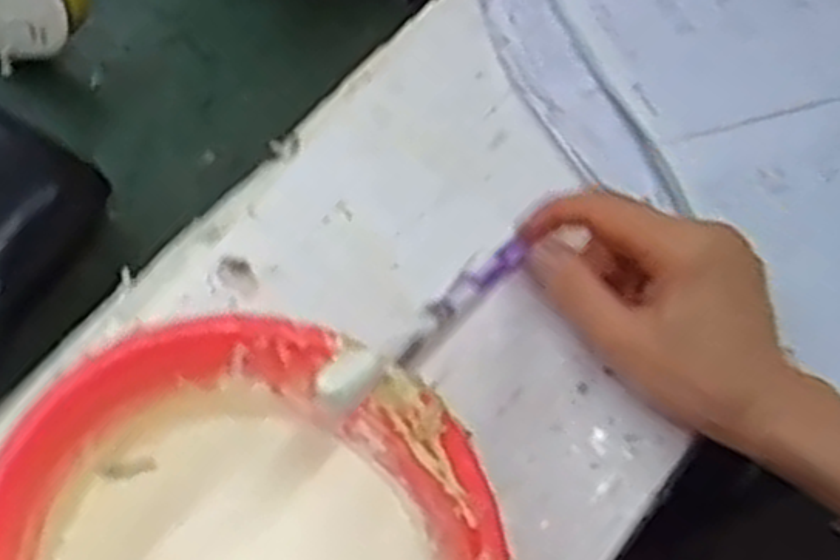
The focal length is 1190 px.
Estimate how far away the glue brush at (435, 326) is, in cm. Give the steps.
Opposite edges: (319, 407), (526, 258)
Actual span across the line of sight ≈ 10.6 cm
Span in pixels = √((526 - 319)² + (407 - 258)²) = 255 px
Distance from the camera = focal length · actual span / span in pixels = 1190 · 10.6 / 255 = 49.5 cm
